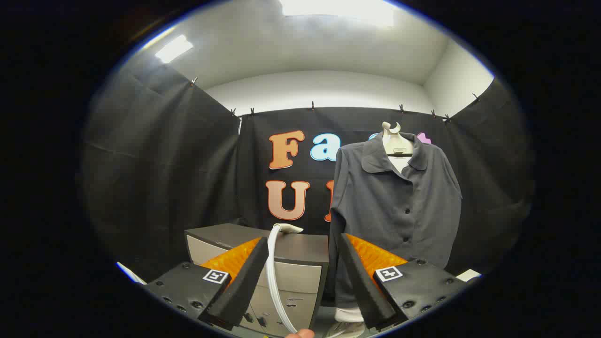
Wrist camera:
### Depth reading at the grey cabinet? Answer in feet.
1.4

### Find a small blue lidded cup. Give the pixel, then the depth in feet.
No small blue lidded cup in view

